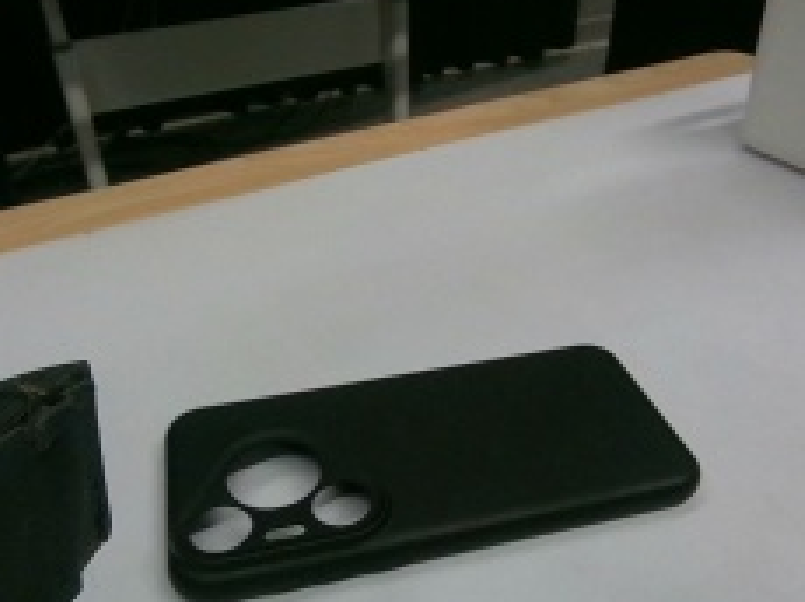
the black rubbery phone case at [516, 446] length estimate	6 in.
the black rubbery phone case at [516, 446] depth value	10 in.
